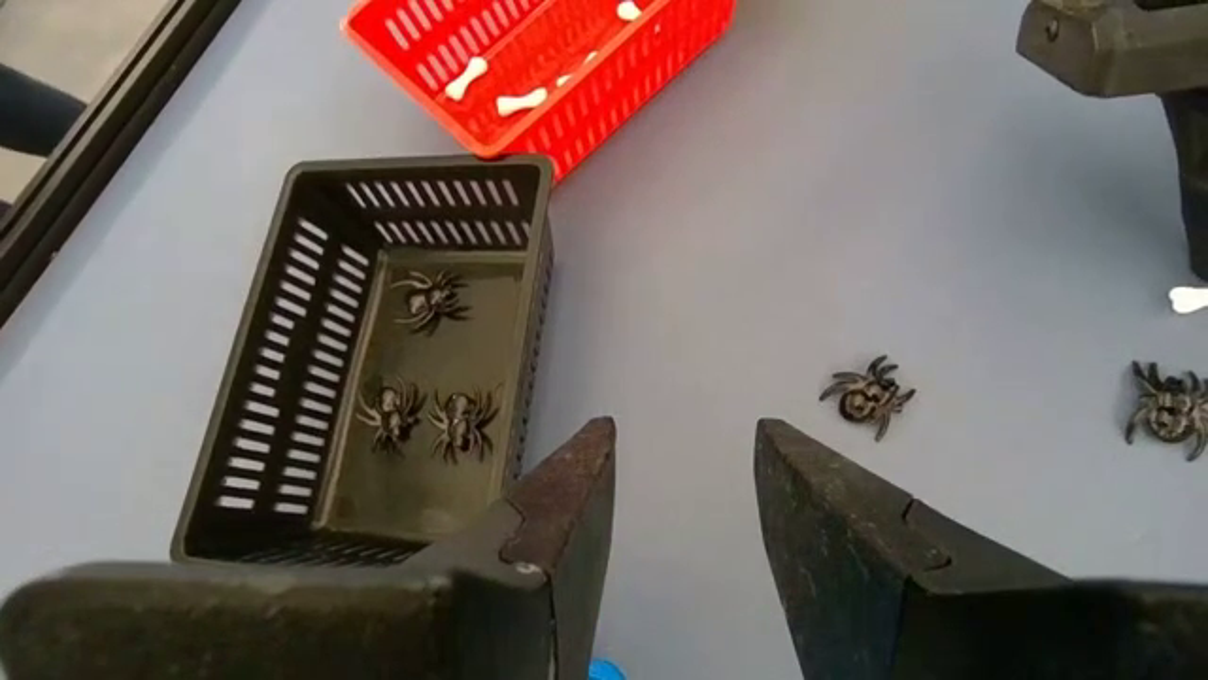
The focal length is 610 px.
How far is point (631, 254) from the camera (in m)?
0.264
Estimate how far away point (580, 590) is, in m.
0.073
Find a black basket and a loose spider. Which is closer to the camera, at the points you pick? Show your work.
Black basket: pixel (385, 359), depth: about 26.9 cm
Loose spider: pixel (867, 395), depth: about 22.4 cm
Compare the depths: 22.4 < 26.9
Closer: loose spider
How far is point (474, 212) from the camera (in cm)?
25.2
